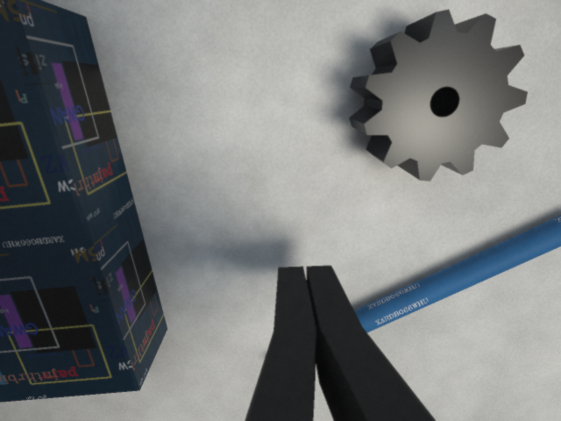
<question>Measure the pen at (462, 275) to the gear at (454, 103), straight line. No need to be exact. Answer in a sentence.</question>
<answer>A straight line from the pen at (462, 275) to the gear at (454, 103) would be 6 centimeters long.</answer>
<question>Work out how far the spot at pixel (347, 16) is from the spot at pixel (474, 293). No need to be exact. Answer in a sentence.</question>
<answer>The distance from the spot at pixel (347, 16) to the spot at pixel (474, 293) is 11 centimeters.</answer>
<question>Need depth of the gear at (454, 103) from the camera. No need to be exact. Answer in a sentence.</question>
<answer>The gear at (454, 103) has a depth from the camera of 9 centimeters.</answer>
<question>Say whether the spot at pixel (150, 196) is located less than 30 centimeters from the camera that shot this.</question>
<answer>Yes.</answer>
